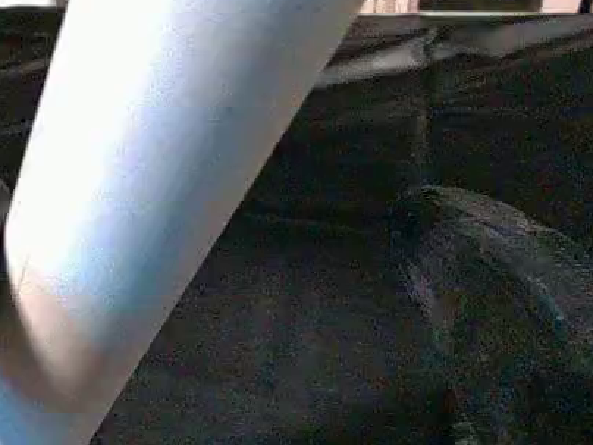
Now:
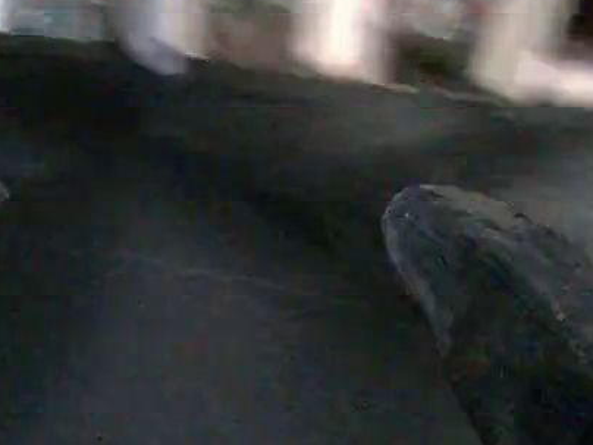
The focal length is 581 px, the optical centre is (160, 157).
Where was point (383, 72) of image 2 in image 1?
out of view
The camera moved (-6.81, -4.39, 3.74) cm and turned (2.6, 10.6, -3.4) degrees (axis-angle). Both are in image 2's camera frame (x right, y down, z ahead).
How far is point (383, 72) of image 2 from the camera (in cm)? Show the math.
In image 1: out of view, so can't triangulate
Depth ≈ 114.0 cm
